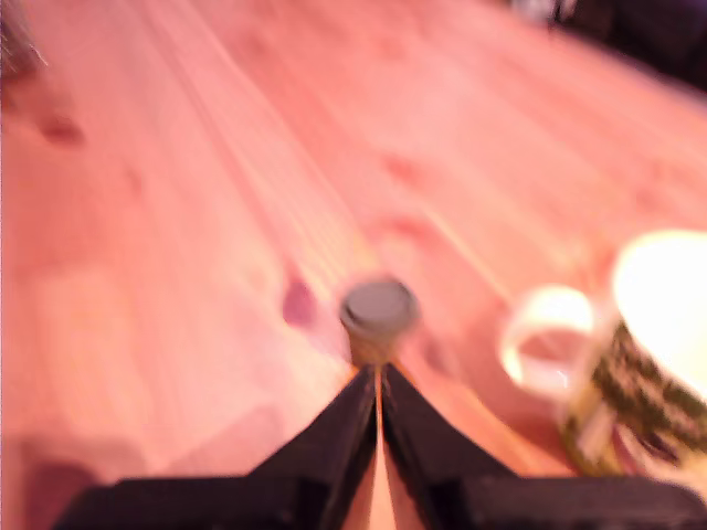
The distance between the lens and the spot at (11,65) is 39.5 centimeters.
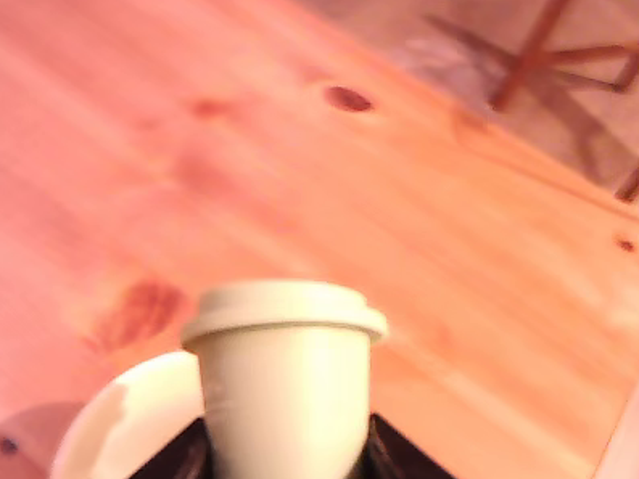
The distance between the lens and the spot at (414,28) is 185.4 centimeters.
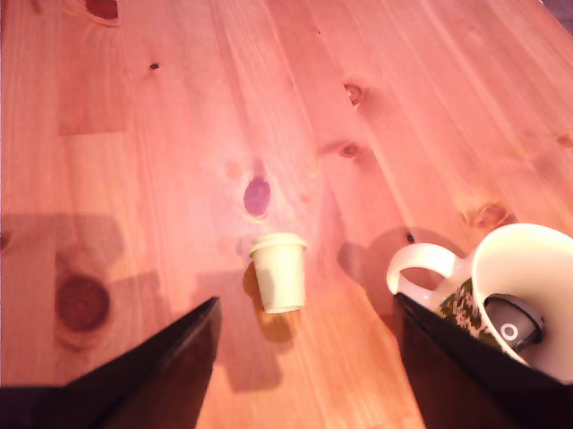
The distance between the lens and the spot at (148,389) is 8.0 centimeters.
